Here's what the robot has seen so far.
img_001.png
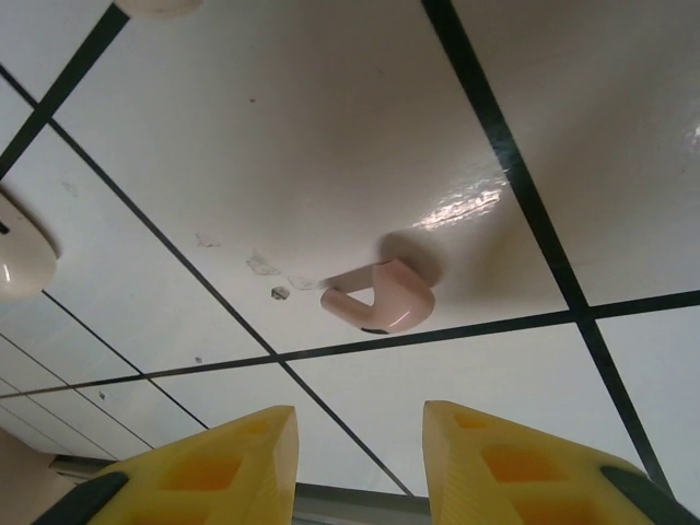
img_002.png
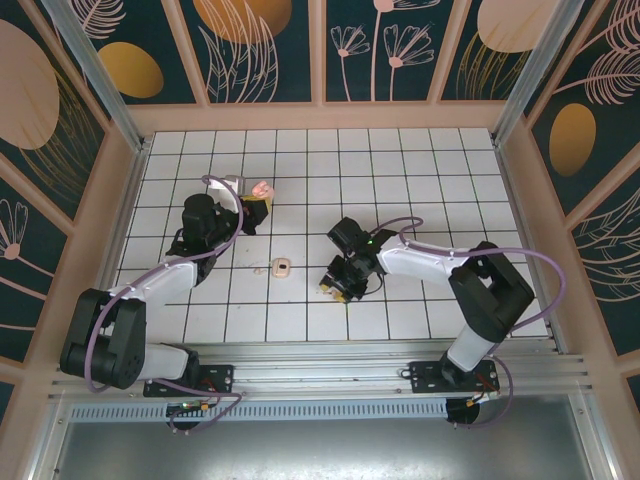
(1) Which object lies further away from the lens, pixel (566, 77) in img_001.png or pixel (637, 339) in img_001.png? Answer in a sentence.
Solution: Pixel (637, 339) in img_001.png is farther.
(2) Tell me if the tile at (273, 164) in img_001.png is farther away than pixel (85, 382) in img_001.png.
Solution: No.
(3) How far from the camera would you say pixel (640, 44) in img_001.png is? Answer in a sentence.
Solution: Its depth is about 0.059 m.
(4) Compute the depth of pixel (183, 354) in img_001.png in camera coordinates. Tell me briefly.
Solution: Somewhere near 0.180 m.
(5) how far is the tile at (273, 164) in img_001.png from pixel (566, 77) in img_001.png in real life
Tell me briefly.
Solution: Around 0.059 m.
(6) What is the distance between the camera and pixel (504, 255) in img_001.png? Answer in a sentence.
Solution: I'd estimate 0.091 m.
